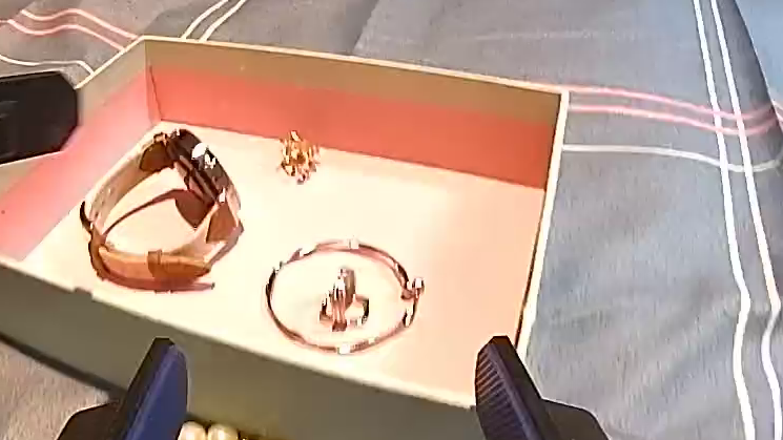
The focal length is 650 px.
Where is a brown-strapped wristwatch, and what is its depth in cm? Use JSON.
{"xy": [214, 208], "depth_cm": 23.7}
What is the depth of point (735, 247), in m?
0.22
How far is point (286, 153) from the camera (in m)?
0.29
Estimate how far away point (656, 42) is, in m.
0.34
